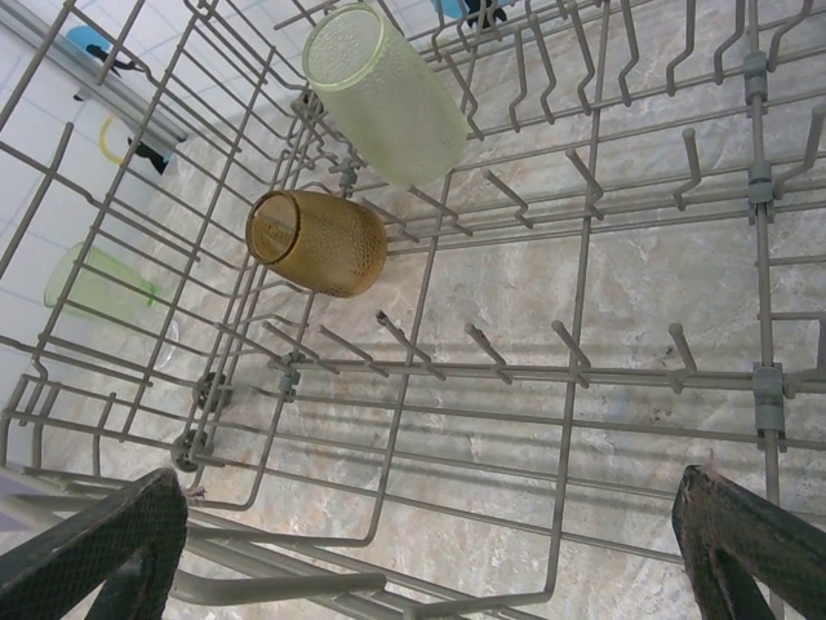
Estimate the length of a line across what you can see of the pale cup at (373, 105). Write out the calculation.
Physical span ~ 7.0 cm
Edges: (341, 132), (425, 62)
Span in the image = sqrt((425 - 341)**2 + (132 - 62)**2) = 109 px
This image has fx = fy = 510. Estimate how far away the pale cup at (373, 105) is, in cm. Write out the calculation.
Depth = focal length * physical span / span in the image = 510 * 7.0 / 109 = 32.8 cm
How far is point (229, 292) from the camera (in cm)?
54.1
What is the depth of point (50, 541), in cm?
6.6
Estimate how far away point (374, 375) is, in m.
0.385
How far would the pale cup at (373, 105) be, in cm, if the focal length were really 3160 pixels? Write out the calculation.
Depth = focal length * physical span / span in the image = 3160 * 7.0 / 109 = 202.9 cm
